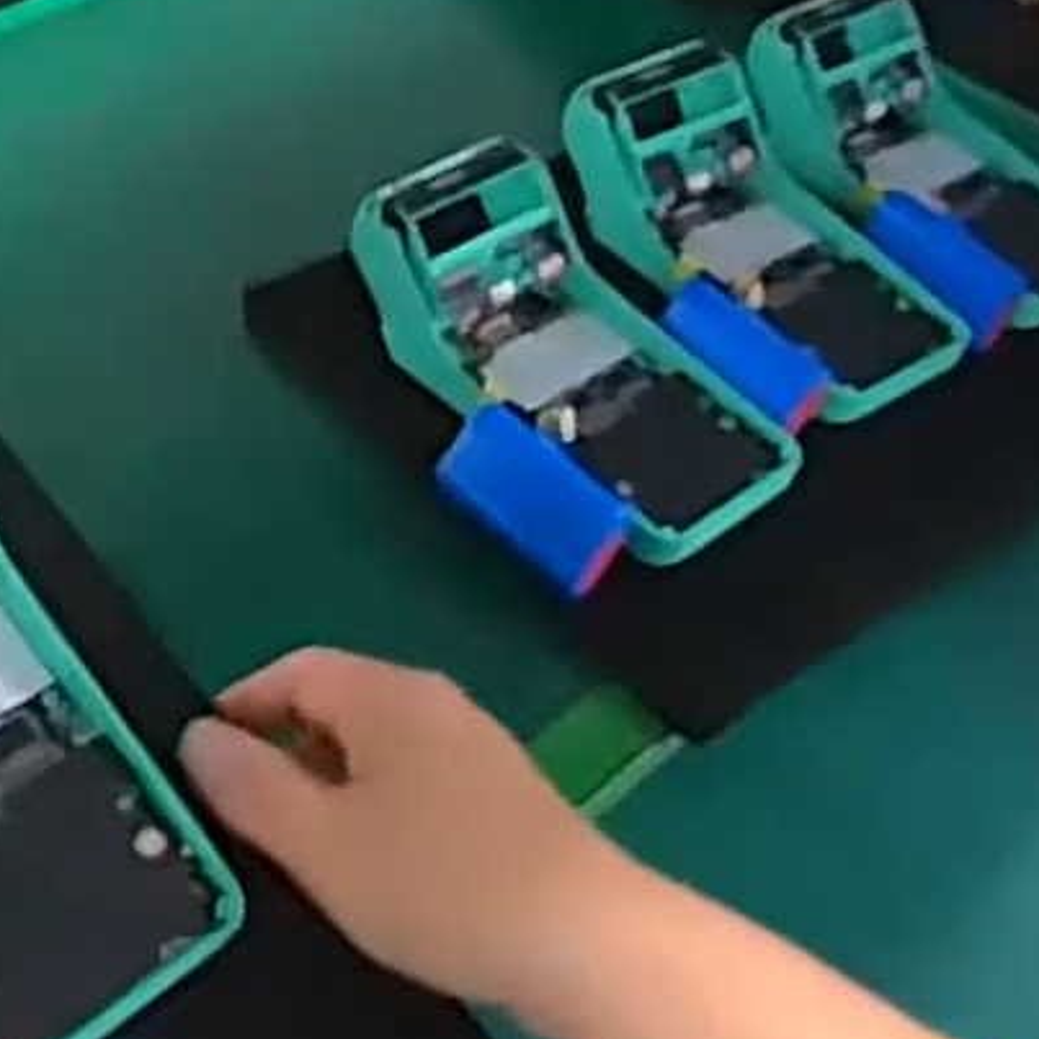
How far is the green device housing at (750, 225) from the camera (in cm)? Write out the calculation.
Endpoints: (601, 73), (884, 407)
Real span ≈ 17.0 cm
Apparent span = √((884 − 601)² + (407 − 73)²) = 438 px
Focal length ≈ 1840 px
Distance from the camera = focal length × real span / apparent span = 1840 × 17.0 / 438 = 71.4 cm
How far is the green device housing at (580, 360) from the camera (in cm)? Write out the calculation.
Endpoints: (374, 191), (699, 552)
Real span ≈ 17.5 cm
Apparent span = √((699 − 374)² + (552 − 191)²) = 486 px
Distance from the camera = focal length × real span / apparent span = 1840 × 17.5 / 486 = 66.3 cm
